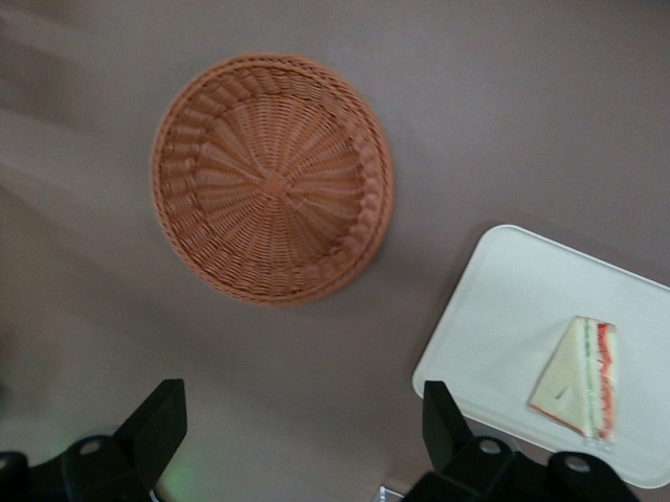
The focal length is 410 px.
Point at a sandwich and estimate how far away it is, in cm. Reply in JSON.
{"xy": [579, 377], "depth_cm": 53.7}
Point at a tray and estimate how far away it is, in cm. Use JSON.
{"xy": [522, 315], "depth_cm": 52.7}
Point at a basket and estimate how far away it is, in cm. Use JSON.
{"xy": [272, 178], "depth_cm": 51.2}
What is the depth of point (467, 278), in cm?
52.5
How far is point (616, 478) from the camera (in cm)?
9.2
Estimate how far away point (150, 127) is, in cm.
53.2
